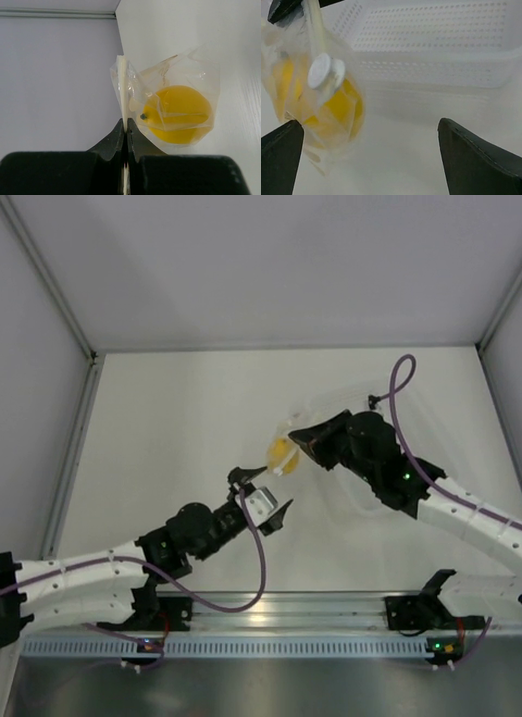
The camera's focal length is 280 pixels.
the fake food @ [343, 108] lateral displacement from the fingertips = 1.7 centimeters left
the white slider @ [325, 72] left-right offset from the fingertips = 1.9 centimeters left
the fake food @ [343, 108] along-axis offset from the gripper tips = 2.2 centimeters
